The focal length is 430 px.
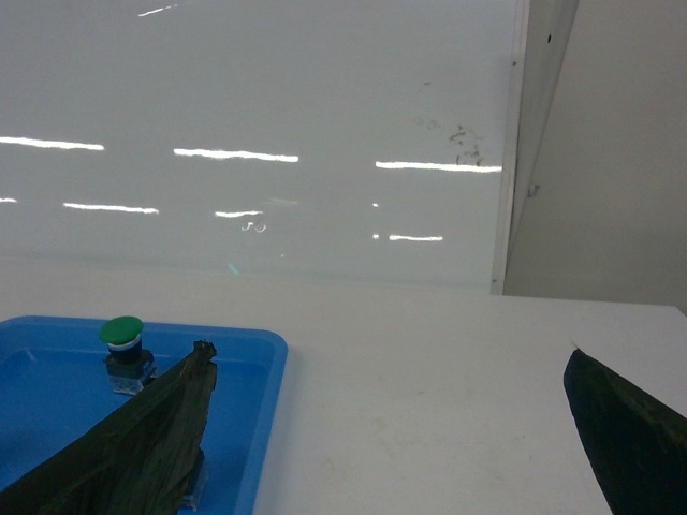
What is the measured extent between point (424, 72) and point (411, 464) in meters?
0.503

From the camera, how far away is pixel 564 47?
21.25 inches

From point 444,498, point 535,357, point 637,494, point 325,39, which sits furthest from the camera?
point 325,39

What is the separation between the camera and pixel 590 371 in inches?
3.55

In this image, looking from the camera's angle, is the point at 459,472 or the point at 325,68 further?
the point at 325,68

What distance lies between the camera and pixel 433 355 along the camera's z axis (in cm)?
50.4

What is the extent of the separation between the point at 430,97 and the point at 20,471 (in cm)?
61.6

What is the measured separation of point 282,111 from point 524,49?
0.350 metres

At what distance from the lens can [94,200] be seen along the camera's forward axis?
642 millimetres

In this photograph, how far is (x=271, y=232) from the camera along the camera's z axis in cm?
64.1

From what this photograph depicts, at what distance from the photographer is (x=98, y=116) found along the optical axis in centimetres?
61.8

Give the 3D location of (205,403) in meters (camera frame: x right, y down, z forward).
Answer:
(-0.032, 0.030, 0.095)

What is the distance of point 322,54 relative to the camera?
595 mm

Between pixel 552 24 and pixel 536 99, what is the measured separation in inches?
3.58

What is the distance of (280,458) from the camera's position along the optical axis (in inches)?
14.77

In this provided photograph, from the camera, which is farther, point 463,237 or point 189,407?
point 463,237

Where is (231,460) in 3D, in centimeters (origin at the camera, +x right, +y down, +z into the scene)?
(-10.2, 16.6, 36.8)

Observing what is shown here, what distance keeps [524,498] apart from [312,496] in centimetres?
17.6

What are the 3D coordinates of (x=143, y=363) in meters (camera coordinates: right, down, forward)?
(-0.197, 0.091, 0.410)

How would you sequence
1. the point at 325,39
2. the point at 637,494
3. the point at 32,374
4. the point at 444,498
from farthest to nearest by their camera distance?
the point at 325,39, the point at 32,374, the point at 444,498, the point at 637,494

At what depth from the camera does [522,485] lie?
0.369 meters

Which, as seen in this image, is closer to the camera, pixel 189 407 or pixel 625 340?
pixel 189 407

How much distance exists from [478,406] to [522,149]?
0.369m
